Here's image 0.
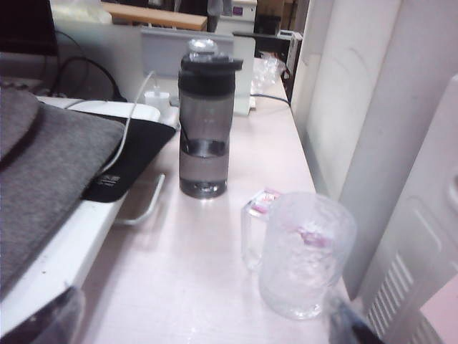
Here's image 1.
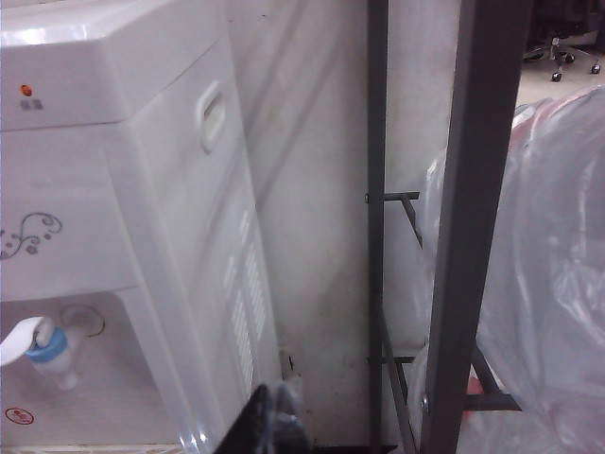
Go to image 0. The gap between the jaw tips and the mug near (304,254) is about 19.6 cm.
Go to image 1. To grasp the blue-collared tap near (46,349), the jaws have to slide left.
